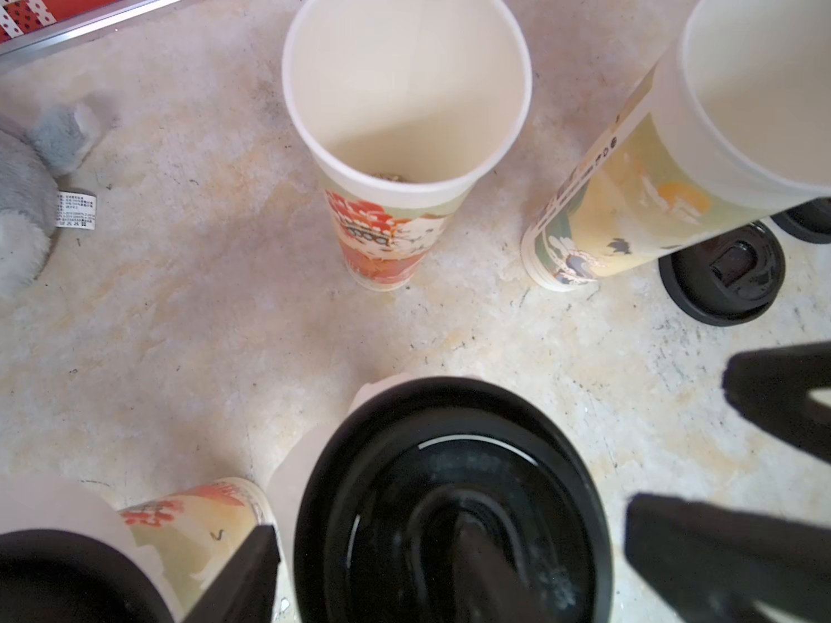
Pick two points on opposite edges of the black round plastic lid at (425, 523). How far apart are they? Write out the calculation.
Physical size ≈ 7.8 cm
Endpoints: (298, 525), (604, 521)
Size in the image = sqrt((604 - 298)^2 + (525 - 521)^2) = 306 px
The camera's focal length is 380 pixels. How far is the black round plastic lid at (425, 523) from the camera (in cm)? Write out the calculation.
Depth = focal length * physical size / size in the image = 380 * 7.8 / 306 = 9.7 cm
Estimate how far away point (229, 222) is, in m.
0.303
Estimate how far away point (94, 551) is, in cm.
10.5
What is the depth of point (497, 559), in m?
0.078
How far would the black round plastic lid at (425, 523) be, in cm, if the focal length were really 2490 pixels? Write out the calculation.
Depth = focal length * physical size / size in the image = 2490 * 7.8 / 306 = 63.5 cm
